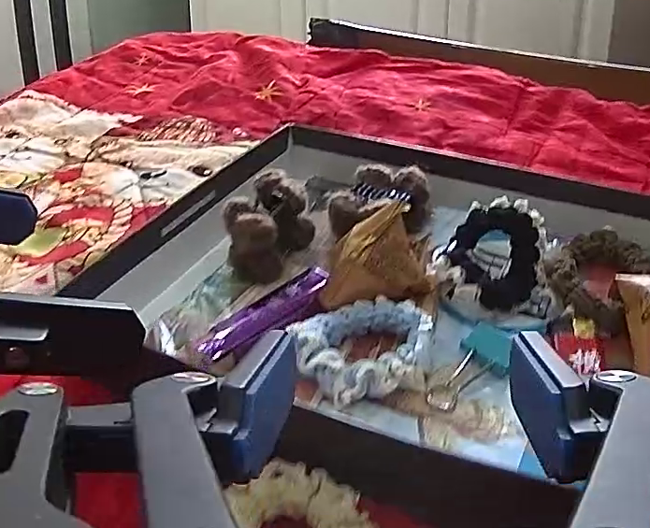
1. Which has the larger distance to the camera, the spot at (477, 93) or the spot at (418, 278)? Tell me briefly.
It would be the spot at (477, 93).
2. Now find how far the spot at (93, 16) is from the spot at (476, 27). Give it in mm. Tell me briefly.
Best guess: 1219 millimeters.
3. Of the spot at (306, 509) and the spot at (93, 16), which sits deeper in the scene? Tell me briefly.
The spot at (93, 16) is farther.
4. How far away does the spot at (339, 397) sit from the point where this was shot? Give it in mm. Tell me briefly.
It's roughly 279 millimeters from the lens.
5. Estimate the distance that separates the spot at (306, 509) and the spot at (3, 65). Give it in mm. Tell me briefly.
The distance is about 2710 millimeters.
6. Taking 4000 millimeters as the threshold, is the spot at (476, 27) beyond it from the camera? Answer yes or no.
No
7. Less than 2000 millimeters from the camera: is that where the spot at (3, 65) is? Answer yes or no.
No
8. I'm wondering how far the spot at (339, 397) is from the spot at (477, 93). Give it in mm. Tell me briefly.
roughly 372 millimeters
